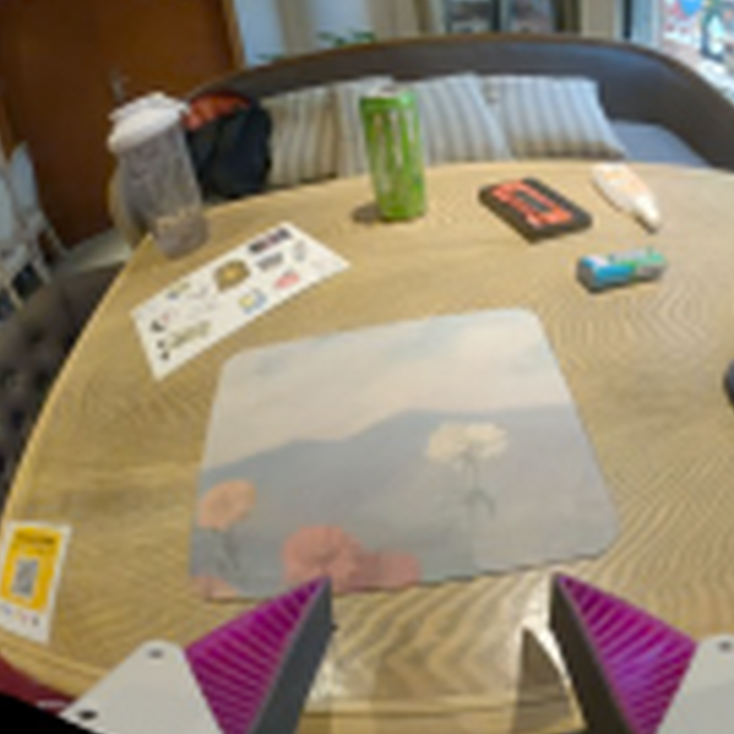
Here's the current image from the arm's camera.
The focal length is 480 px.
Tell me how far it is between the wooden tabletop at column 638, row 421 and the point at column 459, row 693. 20.6 centimeters.
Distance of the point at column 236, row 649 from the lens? 10.4 centimeters.
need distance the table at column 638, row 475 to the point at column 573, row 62 149.1 centimeters.
